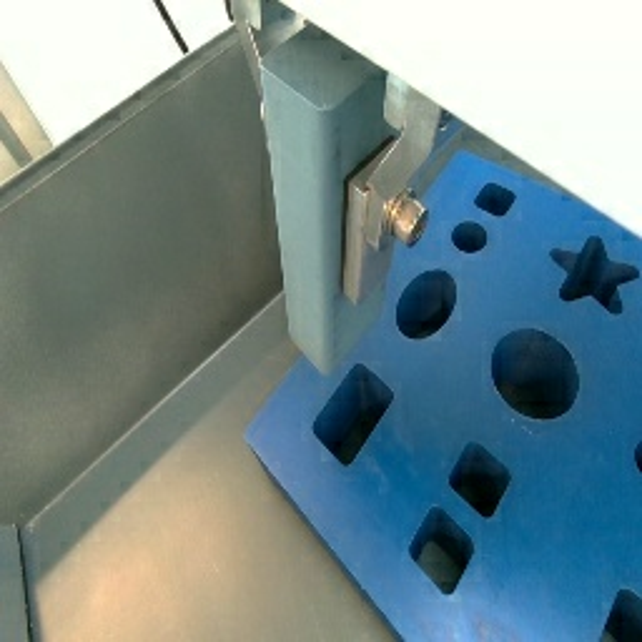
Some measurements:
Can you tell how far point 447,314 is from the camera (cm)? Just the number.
27.0
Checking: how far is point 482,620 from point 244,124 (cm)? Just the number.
26.5
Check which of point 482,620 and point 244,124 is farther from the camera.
point 244,124
